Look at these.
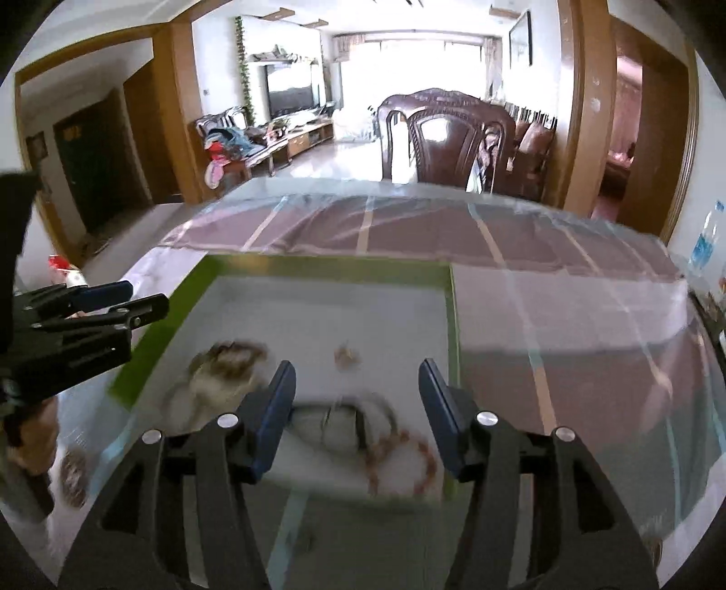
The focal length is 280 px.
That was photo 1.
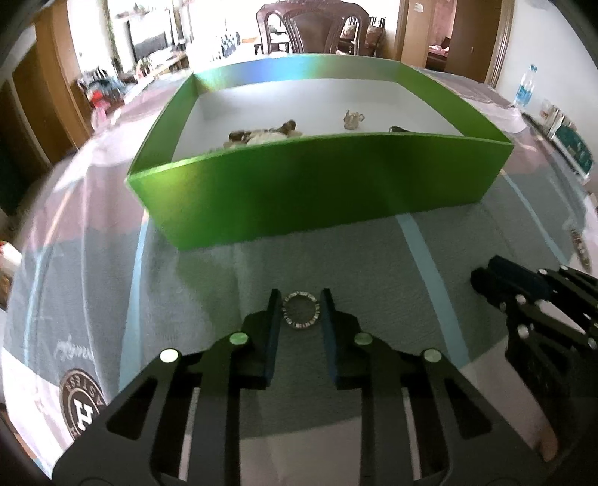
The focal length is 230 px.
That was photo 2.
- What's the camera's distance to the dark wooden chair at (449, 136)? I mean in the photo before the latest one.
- Approximately 75.5 cm
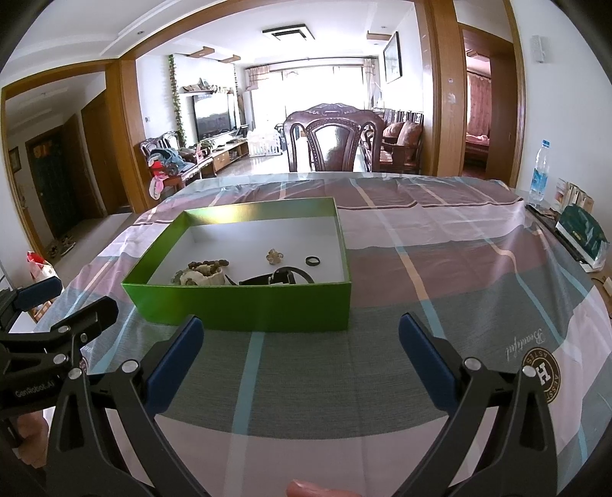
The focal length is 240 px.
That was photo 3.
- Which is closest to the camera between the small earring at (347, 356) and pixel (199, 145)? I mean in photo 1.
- The small earring at (347, 356)
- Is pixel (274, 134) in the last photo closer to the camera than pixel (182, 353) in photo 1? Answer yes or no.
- No
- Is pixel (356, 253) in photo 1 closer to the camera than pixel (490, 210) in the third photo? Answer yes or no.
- Yes
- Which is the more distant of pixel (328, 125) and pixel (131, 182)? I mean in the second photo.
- Pixel (328, 125)
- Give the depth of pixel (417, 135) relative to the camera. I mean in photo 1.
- Approximately 78.5 cm
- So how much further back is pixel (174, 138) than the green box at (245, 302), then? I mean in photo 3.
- Approximately 284.5 cm
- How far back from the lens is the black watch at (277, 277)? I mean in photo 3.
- Approximately 29.1 cm
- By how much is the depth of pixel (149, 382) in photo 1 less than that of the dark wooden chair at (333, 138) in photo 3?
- 75.4 cm
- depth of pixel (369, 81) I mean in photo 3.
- Approximately 447.4 cm
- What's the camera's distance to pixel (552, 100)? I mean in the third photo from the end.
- Approximately 159.5 cm
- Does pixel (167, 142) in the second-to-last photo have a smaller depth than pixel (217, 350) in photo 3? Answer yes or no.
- Yes
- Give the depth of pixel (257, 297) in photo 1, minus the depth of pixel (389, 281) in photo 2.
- 18.9 cm
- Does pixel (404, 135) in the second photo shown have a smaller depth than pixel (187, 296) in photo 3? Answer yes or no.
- Yes
